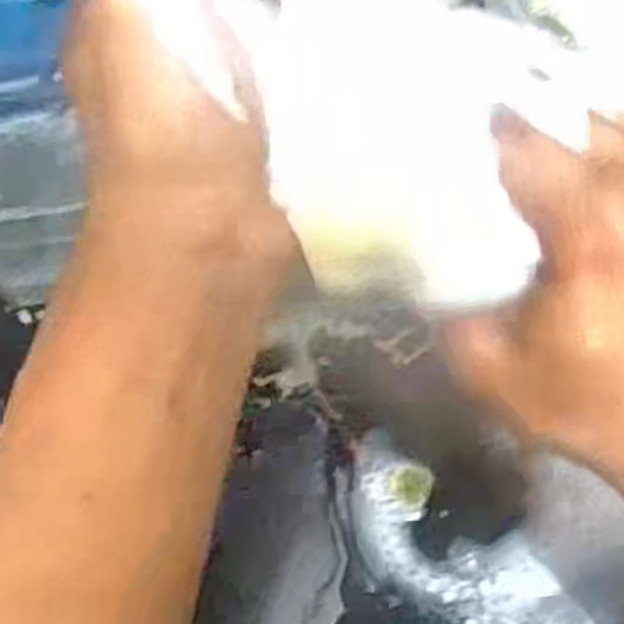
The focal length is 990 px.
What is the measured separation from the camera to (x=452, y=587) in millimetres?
404

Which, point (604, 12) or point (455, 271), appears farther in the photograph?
point (604, 12)

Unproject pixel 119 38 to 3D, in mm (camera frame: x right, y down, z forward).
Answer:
(-45, -64, 230)

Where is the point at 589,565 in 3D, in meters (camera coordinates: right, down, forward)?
(0.112, 0.102, 0.399)

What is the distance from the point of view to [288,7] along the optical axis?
256 mm

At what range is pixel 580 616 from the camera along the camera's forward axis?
0.40 metres

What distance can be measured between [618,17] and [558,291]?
0.41 metres

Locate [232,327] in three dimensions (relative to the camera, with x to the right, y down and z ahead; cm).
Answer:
(-2.1, 0.4, 26.3)

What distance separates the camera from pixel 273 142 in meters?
0.26

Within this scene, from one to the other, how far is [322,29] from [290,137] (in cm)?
3.0

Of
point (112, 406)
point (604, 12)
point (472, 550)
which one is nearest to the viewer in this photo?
point (112, 406)

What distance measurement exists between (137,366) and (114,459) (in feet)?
0.08

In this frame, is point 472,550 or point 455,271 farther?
point 472,550

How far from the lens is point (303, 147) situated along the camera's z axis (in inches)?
10.06

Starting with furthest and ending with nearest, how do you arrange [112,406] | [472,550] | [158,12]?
1. [472,550]
2. [112,406]
3. [158,12]

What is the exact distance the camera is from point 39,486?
250mm

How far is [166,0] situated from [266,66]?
0.04 m

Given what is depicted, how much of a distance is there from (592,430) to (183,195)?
11.8 centimetres

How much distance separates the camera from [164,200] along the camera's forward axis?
0.24m

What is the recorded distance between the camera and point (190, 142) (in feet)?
0.76

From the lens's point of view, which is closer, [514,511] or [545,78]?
[545,78]

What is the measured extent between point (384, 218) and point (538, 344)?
2.00 inches

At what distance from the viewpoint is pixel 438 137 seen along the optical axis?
0.25 m
